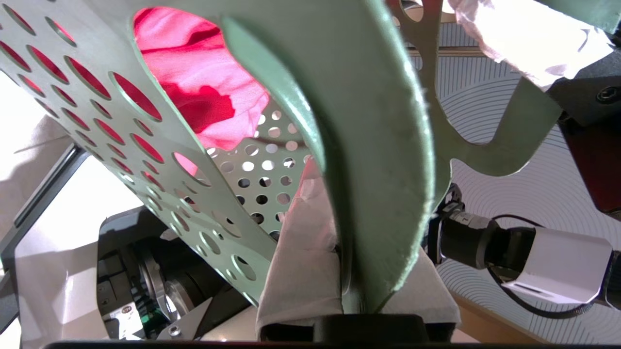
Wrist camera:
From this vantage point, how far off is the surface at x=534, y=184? Its depth is about 74.3 centimetres.
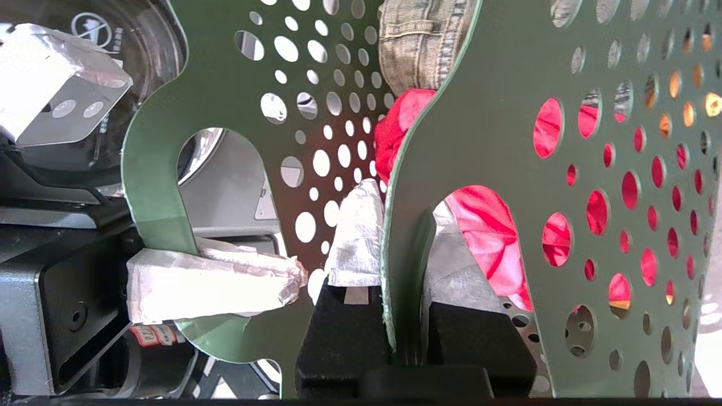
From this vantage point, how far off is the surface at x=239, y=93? Its depth is about 18.9 centimetres.
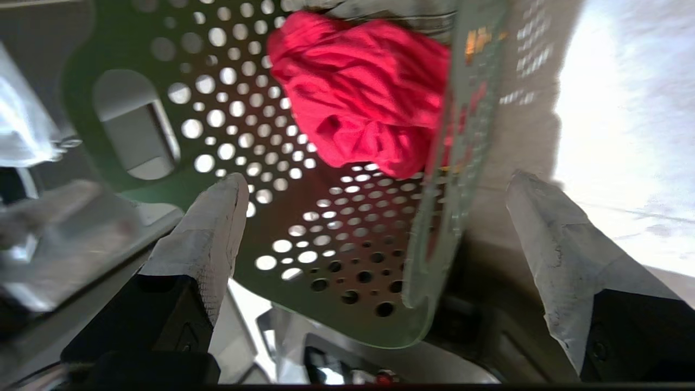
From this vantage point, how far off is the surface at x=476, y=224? Its depth is about 53.3 centimetres.
